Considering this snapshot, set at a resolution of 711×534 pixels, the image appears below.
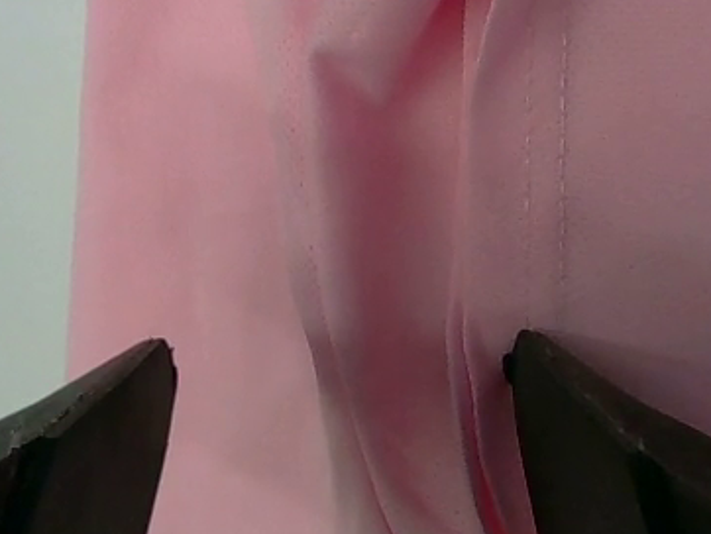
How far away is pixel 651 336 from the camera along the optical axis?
0.128 meters

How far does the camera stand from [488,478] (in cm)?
14.9

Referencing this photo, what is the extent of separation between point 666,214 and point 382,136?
2.05 inches

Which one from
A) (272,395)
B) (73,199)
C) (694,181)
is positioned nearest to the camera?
(694,181)

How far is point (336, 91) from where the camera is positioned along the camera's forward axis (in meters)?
0.141

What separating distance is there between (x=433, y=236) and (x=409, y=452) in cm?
4.3

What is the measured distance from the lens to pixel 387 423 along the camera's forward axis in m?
0.153

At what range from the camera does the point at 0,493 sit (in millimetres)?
80

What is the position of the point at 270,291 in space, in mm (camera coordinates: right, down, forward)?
(-19, 5, 174)

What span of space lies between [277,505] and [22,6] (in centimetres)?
14.6

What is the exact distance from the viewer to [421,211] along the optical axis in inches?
5.77

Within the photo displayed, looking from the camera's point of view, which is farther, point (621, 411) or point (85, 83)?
point (85, 83)

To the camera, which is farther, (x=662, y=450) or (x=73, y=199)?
(x=73, y=199)

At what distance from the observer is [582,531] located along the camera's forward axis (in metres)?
0.103

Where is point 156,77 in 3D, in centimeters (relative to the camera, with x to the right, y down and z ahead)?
(-4.6, -4.4, 18.0)

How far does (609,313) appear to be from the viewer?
13.1 cm

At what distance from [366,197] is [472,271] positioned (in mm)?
24

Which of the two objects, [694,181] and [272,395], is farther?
[272,395]

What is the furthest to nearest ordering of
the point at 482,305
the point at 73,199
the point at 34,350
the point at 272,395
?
the point at 34,350 → the point at 73,199 → the point at 272,395 → the point at 482,305

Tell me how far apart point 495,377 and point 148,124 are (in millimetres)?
101

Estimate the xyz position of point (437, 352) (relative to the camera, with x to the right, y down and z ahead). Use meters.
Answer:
(0.016, 0.016, 0.150)

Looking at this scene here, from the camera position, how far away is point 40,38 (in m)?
0.205

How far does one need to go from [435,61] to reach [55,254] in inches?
5.09
